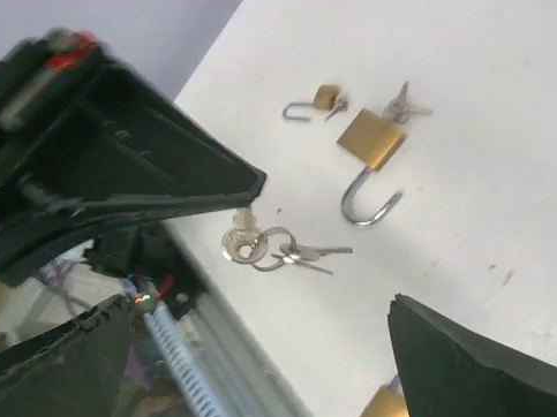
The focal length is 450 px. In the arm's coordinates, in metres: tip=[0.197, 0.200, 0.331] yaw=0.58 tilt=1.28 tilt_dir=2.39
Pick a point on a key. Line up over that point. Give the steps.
Key: at (306, 254)
Where the gripper would land: (492, 360)
Gap right in the image ~ -0.183 m
Gap up in the image ~ 0.129 m
Image right, in the arm's axes = (cos(yaw), sin(yaw)) = (cos(0.58), sin(0.58)) = (0.836, 0.548)
Image up, in the arm's axes = (-sin(yaw), cos(yaw)) = (-0.548, 0.836)
Move = gap right * image right + gap up * image up = -0.183 * (0.836, 0.548) + 0.129 * (-0.548, 0.836) = (-0.224, 0.008) m
Goal = tip + move = (0.197, 0.200) + (-0.224, 0.008) = (-0.027, 0.208) m
Distance to move = sqrt((-0.224)**2 + 0.008**2) = 0.224 m
Lined up before moving (within 0.02 m)? 0.224 >= 0.02, so no
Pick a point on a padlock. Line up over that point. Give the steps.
Padlock: at (373, 138)
Where the gripper would land: (492, 360)
Gap right in the image ~ -0.085 m
Gap up in the image ~ 0.244 m
Image right, in the arm's axes = (cos(yaw), sin(yaw)) = (cos(0.58), sin(0.58)) = (0.836, 0.548)
Image up, in the arm's axes = (-sin(yaw), cos(yaw)) = (-0.548, 0.836)
Move = gap right * image right + gap up * image up = -0.085 * (0.836, 0.548) + 0.244 * (-0.548, 0.836) = (-0.205, 0.157) m
Goal = tip + move = (0.197, 0.200) + (-0.205, 0.157) = (-0.008, 0.357) m
Distance to move = sqrt((-0.205)**2 + 0.157**2) = 0.258 m
Lined up before moving (within 0.02 m)? 0.258 >= 0.02, so no
